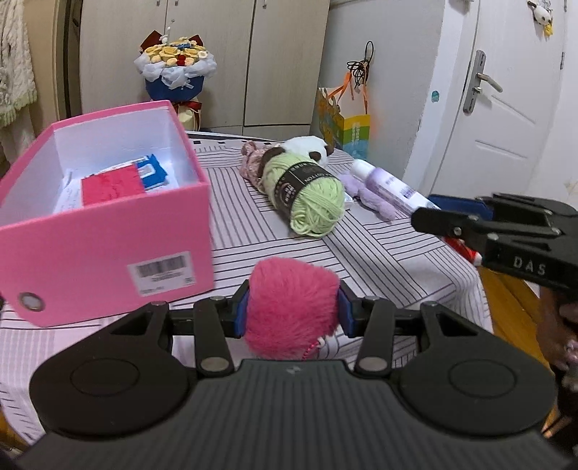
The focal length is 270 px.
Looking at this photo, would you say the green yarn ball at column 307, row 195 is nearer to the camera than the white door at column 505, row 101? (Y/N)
Y
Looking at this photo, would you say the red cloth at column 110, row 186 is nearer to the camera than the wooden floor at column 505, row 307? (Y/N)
Y
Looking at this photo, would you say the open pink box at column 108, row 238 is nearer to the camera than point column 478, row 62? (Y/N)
Y
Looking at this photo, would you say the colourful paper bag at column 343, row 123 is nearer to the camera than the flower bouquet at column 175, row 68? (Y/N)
N
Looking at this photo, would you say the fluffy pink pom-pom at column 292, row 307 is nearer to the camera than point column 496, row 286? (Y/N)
Y
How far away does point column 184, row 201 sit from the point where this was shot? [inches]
Approx. 6 in
